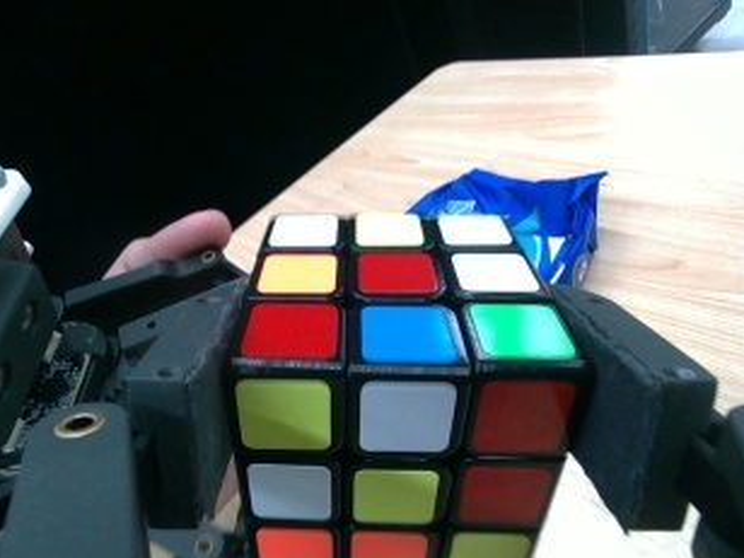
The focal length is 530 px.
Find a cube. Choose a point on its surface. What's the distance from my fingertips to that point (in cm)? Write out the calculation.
Where the fingertips would meet: at (392, 320), depth ≈ 11.2 cm
Cube: at (402, 409), depth ≈ 7.9 cm
Ahead = object depth - fingertip depth = 7.9 - 11.2 = -3.3 cm
Right of the fingertips ≈ -0.1 cm
Down from the fingertips ≈ 1.1 cm
Total distance = sqrt(ahead^2 + right^2 + down^2) = sqrt((-3.3)^2 + (-0.1)^2 + 1.1^2) = 3.5 cm
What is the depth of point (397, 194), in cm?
46.1
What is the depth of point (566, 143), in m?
0.418
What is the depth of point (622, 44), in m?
1.306
